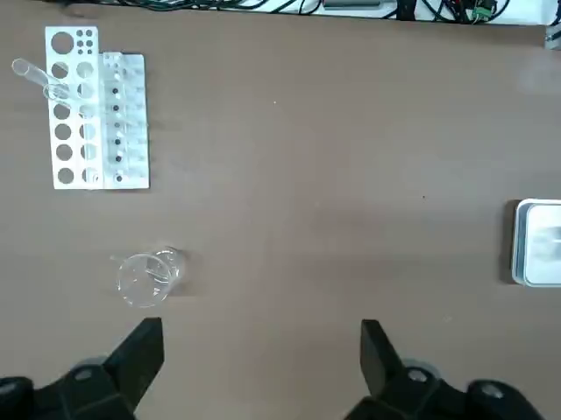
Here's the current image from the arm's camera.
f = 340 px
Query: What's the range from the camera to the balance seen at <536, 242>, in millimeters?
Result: 564
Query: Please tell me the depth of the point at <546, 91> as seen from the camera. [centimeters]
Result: 58.8
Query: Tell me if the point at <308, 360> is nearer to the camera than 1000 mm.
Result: yes
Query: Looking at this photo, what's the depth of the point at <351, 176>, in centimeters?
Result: 58.5
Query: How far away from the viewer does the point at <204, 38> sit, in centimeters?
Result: 56.5
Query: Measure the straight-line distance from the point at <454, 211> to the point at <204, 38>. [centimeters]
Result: 52.0
